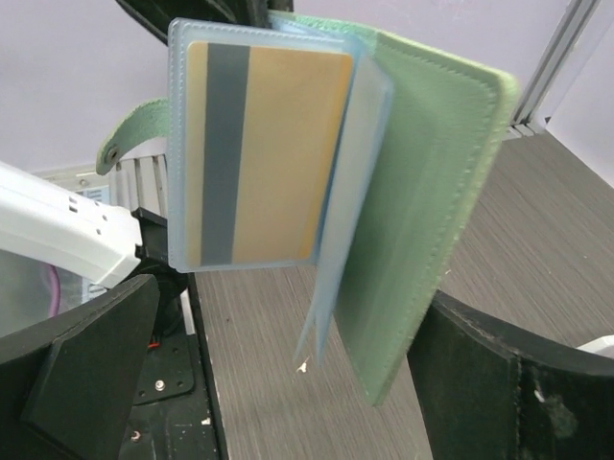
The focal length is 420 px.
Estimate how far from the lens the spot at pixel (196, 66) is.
12.0 cm
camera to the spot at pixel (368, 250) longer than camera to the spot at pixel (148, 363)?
no
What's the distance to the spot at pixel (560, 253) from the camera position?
61.8 cm
